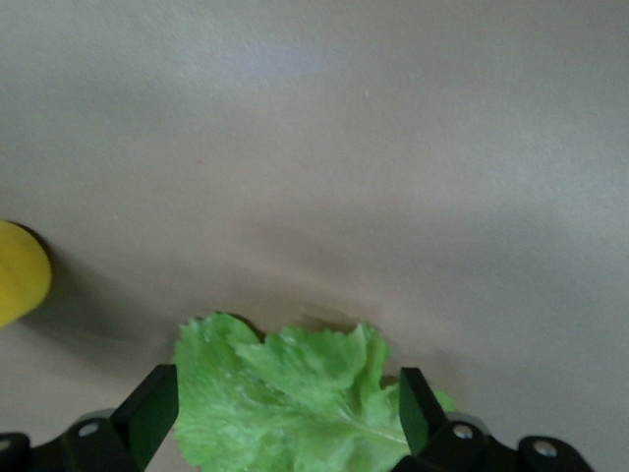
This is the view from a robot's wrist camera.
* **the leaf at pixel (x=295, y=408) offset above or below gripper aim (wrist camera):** down 2.6 cm
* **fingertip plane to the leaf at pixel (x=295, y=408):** 1.8 cm
